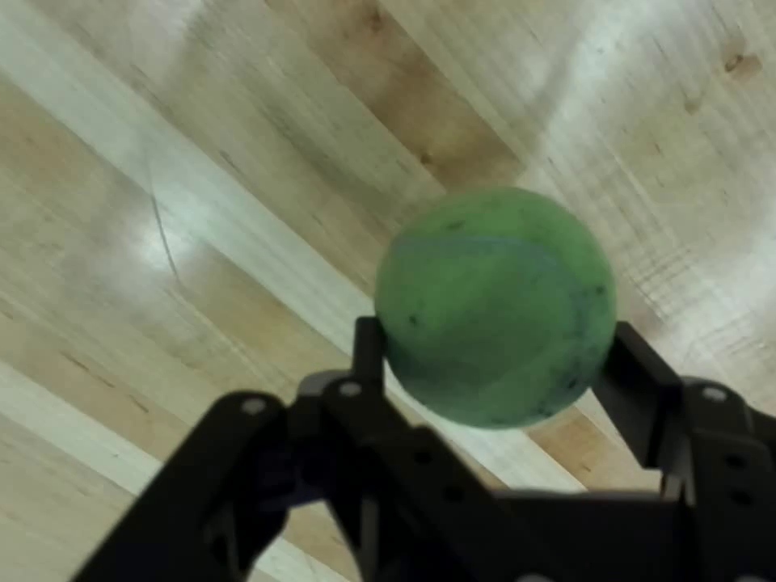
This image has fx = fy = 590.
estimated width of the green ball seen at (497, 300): 2.3 inches.
